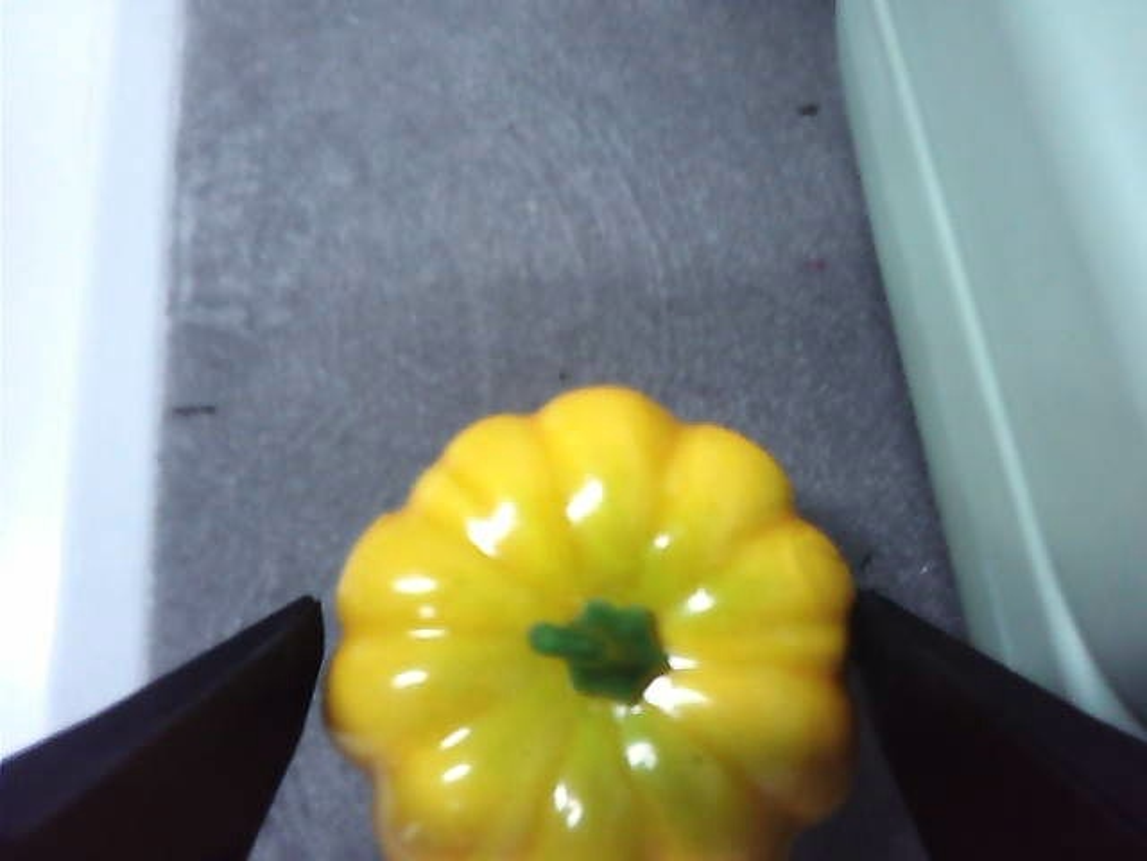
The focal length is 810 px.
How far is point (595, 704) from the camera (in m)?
0.103
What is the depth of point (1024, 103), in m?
0.101
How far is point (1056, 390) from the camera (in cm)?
10.0
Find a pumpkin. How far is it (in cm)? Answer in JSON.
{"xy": [592, 628], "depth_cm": 10.4}
